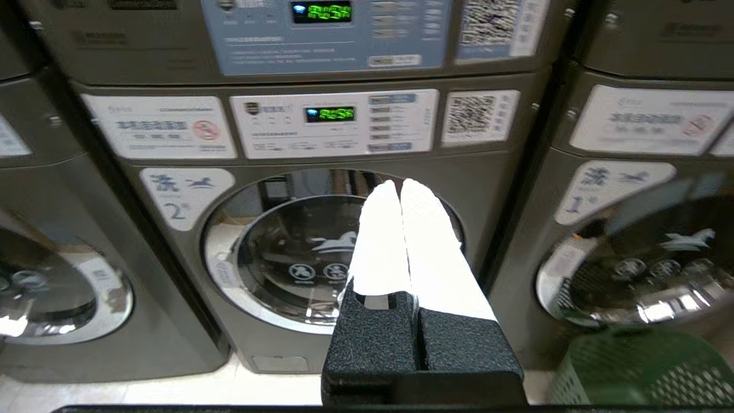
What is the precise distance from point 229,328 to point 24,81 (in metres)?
0.680

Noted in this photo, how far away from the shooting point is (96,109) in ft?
1.685

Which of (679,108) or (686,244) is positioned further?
(686,244)

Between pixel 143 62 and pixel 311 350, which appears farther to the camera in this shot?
pixel 311 350

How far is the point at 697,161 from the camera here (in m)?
0.578

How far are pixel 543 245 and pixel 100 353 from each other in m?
1.161

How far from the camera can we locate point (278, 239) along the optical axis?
28.68 inches

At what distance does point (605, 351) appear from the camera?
1.007 m

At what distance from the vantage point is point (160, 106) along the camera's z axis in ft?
1.654

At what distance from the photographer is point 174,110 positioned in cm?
51.0

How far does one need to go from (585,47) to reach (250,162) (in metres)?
0.502

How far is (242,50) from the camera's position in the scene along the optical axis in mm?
449

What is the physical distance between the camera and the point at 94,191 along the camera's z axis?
645 mm

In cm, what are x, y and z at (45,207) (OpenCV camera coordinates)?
(-56.1, 0.3, 64.1)

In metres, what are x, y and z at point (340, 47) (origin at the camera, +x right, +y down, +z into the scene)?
(-0.035, -0.192, 0.454)

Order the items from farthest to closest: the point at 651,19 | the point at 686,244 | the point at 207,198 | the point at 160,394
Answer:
the point at 160,394
the point at 686,244
the point at 207,198
the point at 651,19

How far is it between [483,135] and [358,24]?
10.05 inches

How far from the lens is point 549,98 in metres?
0.578

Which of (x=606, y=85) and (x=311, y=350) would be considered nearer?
(x=606, y=85)

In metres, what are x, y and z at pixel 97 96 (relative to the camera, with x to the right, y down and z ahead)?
(-0.363, -0.147, 0.495)

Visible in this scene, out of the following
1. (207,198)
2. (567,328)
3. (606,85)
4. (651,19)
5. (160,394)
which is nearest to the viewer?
(651,19)

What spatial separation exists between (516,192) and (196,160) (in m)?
0.572

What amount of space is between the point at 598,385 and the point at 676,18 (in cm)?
108.0
